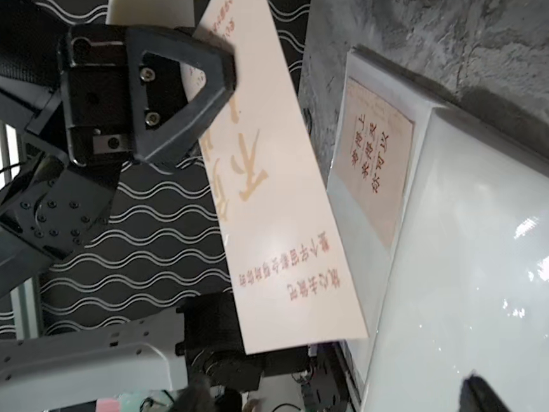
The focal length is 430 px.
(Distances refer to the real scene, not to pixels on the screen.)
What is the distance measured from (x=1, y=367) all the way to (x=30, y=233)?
0.173 metres

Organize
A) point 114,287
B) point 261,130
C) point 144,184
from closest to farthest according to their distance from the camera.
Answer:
point 261,130
point 144,184
point 114,287

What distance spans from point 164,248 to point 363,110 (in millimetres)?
504

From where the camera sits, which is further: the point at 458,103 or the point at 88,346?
the point at 88,346

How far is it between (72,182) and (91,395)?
236 millimetres

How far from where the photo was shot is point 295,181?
6.05 inches

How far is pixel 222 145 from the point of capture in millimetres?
201

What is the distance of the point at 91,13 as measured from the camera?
590 millimetres

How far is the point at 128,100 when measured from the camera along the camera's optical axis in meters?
0.240

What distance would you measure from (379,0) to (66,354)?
1.396 feet

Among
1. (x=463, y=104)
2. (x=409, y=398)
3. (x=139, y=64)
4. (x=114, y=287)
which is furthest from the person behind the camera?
(x=114, y=287)

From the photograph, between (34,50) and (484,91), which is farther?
(34,50)

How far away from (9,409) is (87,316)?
36.8 cm

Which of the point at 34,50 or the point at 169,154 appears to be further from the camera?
the point at 34,50

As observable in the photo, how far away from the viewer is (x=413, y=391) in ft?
0.891

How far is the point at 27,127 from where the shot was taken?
309 millimetres

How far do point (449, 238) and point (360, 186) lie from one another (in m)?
0.153

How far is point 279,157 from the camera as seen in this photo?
0.161 metres

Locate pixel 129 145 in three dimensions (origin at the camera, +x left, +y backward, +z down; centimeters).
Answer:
(7.8, -24.8, -3.2)

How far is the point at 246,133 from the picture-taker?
179mm

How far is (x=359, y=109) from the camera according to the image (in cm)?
38.0

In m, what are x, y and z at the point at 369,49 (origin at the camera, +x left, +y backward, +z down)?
(-0.089, -0.378, -0.137)

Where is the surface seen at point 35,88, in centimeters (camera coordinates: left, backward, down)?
(14.8, -28.9, -7.1)
